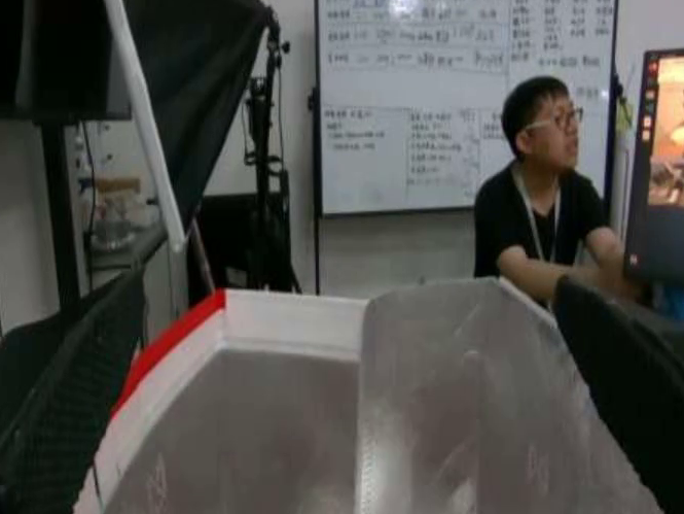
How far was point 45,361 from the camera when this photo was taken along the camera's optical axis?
0.266 ft

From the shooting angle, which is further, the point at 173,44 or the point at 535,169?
the point at 535,169

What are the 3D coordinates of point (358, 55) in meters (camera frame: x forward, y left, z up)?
(2.392, -0.074, 0.716)

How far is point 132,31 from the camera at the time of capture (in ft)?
3.422

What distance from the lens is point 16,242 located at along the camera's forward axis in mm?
1084

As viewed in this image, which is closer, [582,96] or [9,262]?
[9,262]

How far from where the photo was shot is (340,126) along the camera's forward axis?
2.410m

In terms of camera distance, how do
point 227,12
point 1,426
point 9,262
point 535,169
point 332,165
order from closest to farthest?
point 1,426, point 9,262, point 227,12, point 535,169, point 332,165

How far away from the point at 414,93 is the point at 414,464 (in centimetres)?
222.0

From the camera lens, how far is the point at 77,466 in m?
0.085

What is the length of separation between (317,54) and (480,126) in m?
0.838

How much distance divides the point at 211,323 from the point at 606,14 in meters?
2.808

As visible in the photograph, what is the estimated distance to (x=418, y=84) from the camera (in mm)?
2442

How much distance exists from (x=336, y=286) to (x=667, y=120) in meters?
1.801

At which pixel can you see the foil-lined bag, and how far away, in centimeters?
[272,427], 33.3 centimeters

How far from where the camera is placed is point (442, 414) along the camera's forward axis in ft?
1.155

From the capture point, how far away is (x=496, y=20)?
8.141 ft

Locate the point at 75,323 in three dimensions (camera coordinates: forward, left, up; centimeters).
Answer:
(9.0, 5.0, -0.9)
